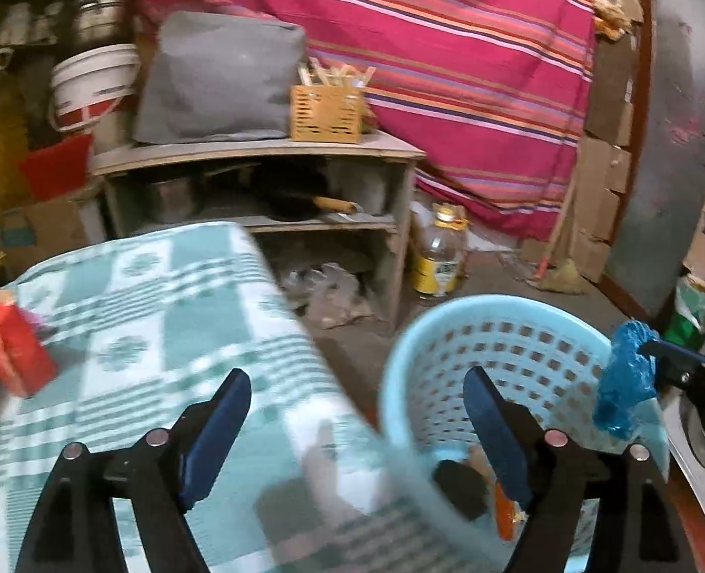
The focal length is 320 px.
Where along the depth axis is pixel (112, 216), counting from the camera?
24 inches
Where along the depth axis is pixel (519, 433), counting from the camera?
3 inches
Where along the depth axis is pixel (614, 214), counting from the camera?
45 inches
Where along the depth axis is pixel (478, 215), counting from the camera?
50 inches
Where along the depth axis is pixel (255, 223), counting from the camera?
30 inches
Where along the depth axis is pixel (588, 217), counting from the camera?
50 inches
